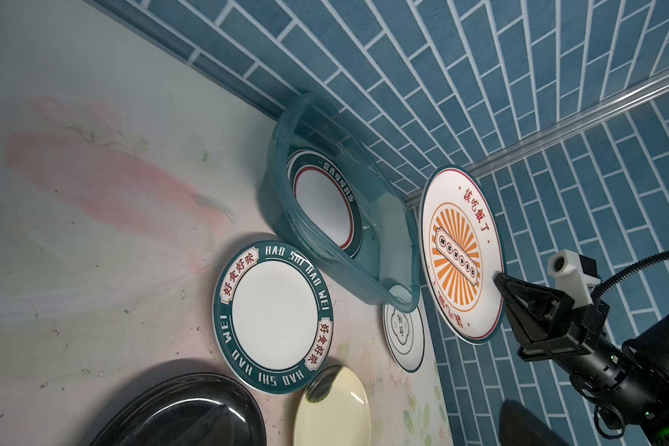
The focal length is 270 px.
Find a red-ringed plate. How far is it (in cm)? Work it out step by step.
Pixel: (323, 201)
Edges: (295, 150), (360, 248)
Span in pixels = √((360 - 295)² + (248 - 150)²) = 118 px
Physical span ≈ 19.7 cm
Distance from the camera = focal length × physical span / span in pixels = 270 × 19.7 / 118 = 45.1 cm
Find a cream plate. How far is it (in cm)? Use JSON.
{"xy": [331, 425], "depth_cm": 38.6}
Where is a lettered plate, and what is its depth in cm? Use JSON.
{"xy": [274, 313], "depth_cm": 36.1}
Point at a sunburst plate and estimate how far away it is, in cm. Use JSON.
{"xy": [459, 251], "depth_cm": 30.5}
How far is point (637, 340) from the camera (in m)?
0.296
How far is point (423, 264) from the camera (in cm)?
25.1
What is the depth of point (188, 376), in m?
0.247
